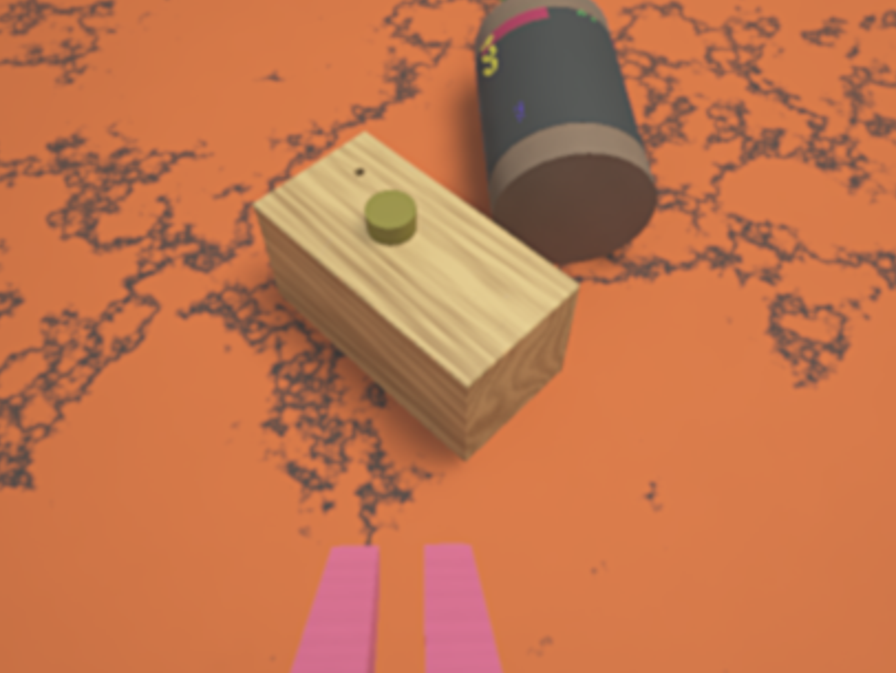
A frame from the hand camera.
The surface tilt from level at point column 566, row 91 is 4 degrees.
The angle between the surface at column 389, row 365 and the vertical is 0 degrees.
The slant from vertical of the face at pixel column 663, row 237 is 90 degrees.
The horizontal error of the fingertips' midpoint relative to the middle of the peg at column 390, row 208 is 14.0 centimetres.
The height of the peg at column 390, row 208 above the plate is 0.9 centimetres.
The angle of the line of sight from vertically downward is 33 degrees.
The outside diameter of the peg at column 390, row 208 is 1.7 centimetres.
